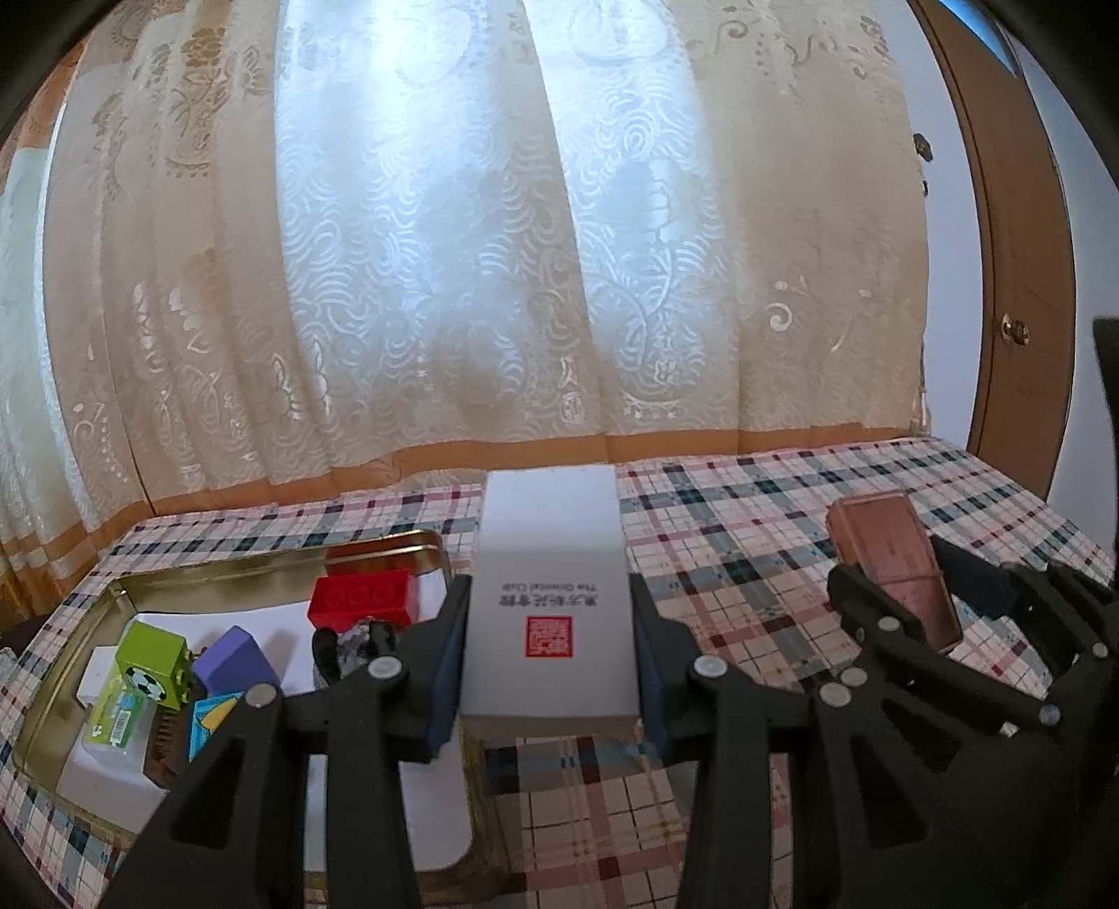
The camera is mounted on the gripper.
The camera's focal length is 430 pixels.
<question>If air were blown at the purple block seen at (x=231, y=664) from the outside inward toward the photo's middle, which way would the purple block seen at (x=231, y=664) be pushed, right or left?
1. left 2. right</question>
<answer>2</answer>
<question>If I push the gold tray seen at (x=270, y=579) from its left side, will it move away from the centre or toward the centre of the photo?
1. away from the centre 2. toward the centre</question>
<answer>2</answer>
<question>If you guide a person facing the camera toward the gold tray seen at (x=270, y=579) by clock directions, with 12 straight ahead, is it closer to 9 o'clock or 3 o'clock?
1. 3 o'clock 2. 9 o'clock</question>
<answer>1</answer>
